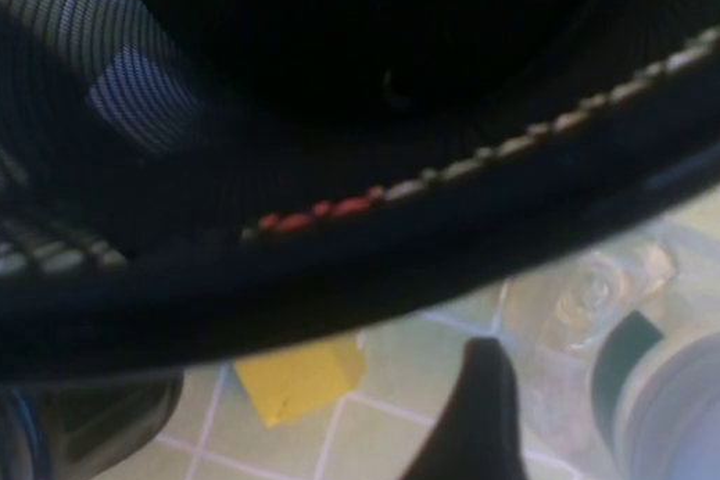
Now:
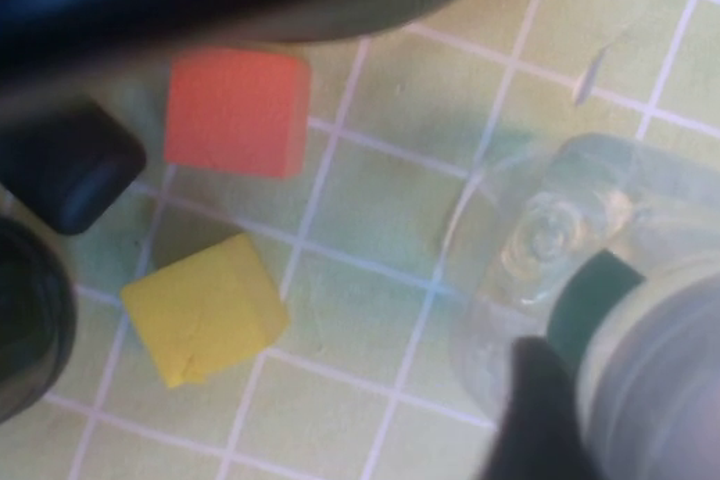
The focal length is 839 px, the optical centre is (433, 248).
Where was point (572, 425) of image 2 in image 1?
on the gripper
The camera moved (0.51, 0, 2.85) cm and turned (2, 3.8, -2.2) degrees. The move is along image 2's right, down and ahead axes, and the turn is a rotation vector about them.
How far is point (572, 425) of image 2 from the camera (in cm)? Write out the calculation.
Match in image 1: it moves with the camera, so can't triangulate
Depth ≈ 9.1 cm
